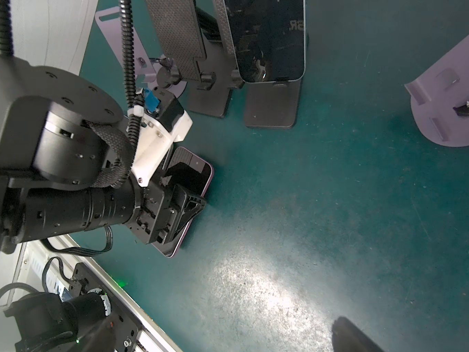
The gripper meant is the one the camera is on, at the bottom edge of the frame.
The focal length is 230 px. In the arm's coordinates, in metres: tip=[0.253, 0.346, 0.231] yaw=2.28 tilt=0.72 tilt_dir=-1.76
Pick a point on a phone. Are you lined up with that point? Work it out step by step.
Phone: at (268, 23)
Where the gripper would land if lowered vertically: (306, 256)
Error right in the picture: about -0.009 m
Error up in the picture: about 0.206 m
Picture right, in the arm's axes = (cos(yaw), sin(yaw)) = (cos(2.28), sin(2.28)) = (-0.651, 0.759)
Picture up, in the arm's axes = (-sin(yaw), cos(yaw)) = (-0.759, -0.651)
Move = error right * picture right + error up * picture up = -0.009 * (-0.651, 0.759) + 0.206 * (-0.759, -0.651) = (-0.150, -0.141) m
Target = tip + move = (0.253, 0.346) + (-0.150, -0.141) = (0.103, 0.205) m
Length of the move = sqrt((-0.150)^2 + (-0.141)^2) = 0.206 m
Lined up (within 0.02 m)? 0.206 >= 0.02, so no
